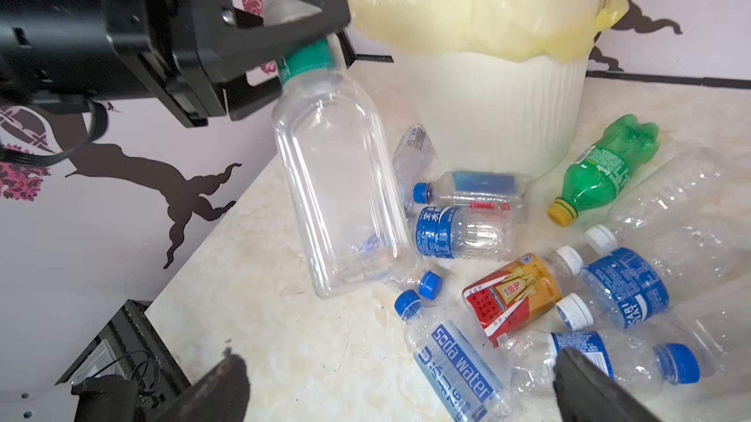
1. Moving your eyes upward from the bottom of the picture, which do you hit first: the green bottle @ [601, 164] or the red-labelled bottle @ [508, 295]?
the red-labelled bottle
2. If y grows downward from the top of the photo, does the green bottle @ [601, 164] have a bigger y than the red-labelled bottle @ [508, 295]?
no
